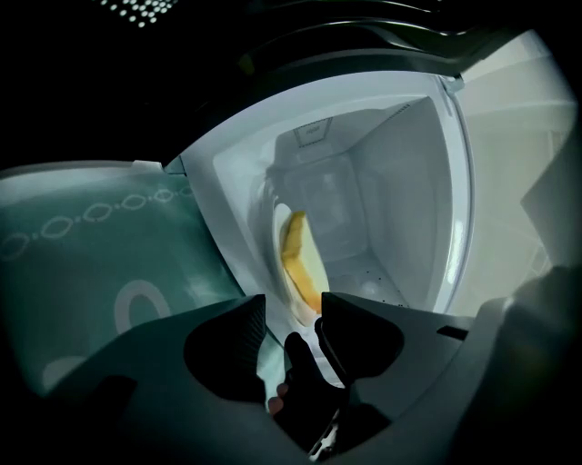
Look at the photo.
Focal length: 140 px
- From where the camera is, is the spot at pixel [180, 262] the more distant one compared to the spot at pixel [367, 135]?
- No.
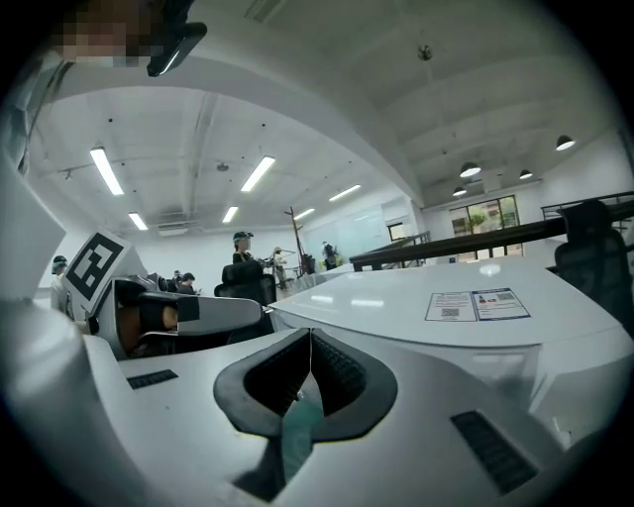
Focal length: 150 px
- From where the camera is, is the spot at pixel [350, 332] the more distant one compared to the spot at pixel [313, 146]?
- No.
